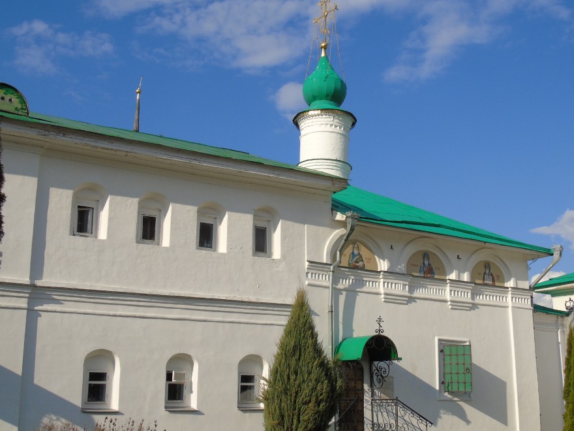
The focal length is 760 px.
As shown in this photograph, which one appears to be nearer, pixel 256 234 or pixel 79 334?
pixel 79 334

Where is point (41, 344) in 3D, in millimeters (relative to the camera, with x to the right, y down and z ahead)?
(-3968, 2083, 12306)

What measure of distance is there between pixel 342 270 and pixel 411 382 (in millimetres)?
2932

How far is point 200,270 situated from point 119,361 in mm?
2243

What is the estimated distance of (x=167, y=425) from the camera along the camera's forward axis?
13048 millimetres

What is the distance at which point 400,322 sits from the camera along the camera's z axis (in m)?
16.3

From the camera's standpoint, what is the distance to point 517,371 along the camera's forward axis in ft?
58.8

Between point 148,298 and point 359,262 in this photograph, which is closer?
point 148,298

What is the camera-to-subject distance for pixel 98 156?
13.4 metres

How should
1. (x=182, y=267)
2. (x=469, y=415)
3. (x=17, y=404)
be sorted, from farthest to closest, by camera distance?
(x=469, y=415) > (x=182, y=267) > (x=17, y=404)

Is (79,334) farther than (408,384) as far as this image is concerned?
No

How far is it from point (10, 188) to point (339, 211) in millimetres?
6565

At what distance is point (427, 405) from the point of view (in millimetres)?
16229

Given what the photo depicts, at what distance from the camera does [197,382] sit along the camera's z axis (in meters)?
13.5

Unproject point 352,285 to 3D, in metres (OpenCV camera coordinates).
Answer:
(1.37, 1.45, 15.78)

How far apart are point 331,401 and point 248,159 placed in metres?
5.11

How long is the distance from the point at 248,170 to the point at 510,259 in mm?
7954

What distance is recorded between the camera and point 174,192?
14.1 m

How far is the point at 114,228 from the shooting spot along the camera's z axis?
13448 mm

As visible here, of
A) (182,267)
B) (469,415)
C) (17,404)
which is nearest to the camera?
(17,404)

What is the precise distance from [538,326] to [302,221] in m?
8.18

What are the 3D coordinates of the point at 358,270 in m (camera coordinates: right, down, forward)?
(1.50, 1.16, 15.87)

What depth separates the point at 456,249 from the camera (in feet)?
58.8
